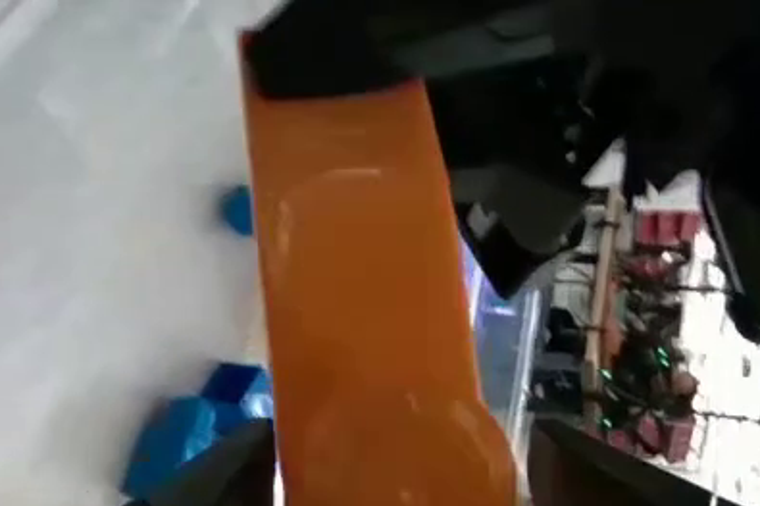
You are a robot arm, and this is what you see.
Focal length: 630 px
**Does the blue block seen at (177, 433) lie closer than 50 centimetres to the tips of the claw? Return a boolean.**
True

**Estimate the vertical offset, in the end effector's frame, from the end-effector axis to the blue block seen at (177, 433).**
Down by 10.2 centimetres

